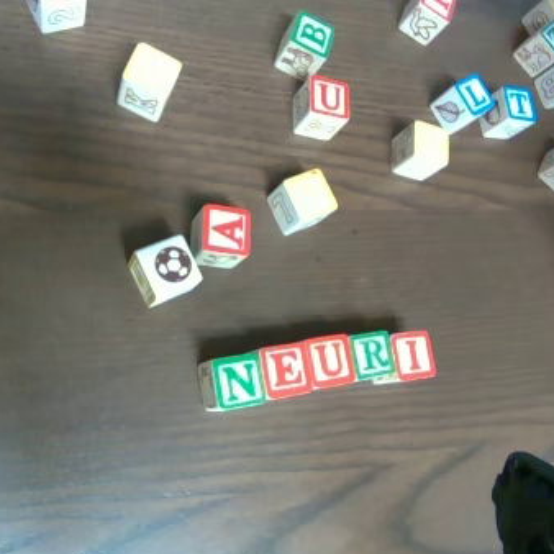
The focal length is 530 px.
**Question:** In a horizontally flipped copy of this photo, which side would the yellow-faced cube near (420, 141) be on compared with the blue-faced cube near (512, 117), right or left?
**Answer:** Right.

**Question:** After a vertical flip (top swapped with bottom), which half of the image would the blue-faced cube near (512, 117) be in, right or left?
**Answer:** Right.

